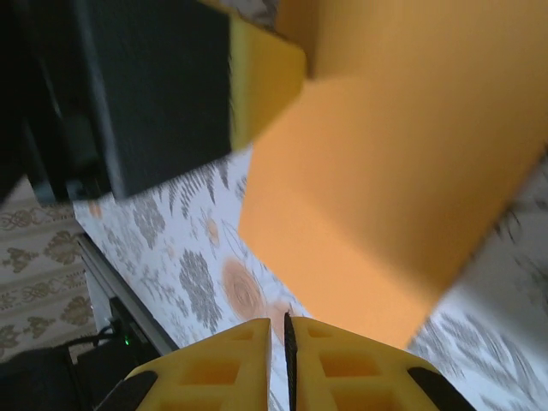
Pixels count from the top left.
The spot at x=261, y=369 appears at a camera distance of 6 cm.
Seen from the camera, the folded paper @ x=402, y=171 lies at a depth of 10 cm.
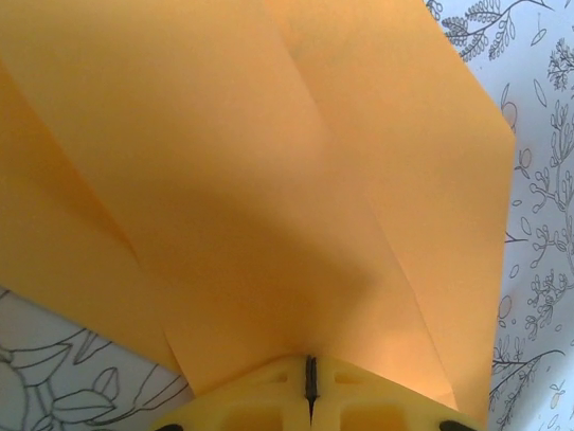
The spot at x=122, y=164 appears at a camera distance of 7 cm.
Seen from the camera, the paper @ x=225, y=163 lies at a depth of 8 cm.
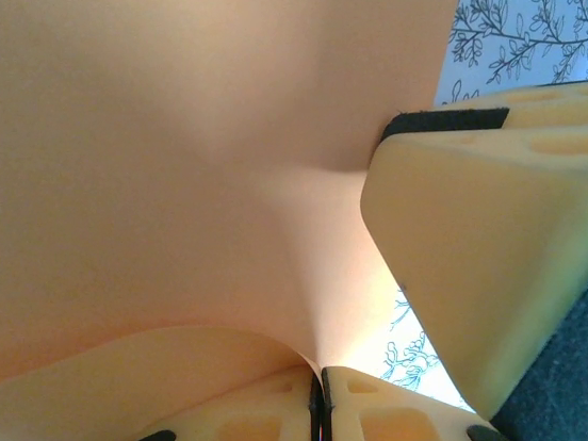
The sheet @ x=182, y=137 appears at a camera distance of 6 cm.
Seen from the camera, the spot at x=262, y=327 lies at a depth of 8 cm.
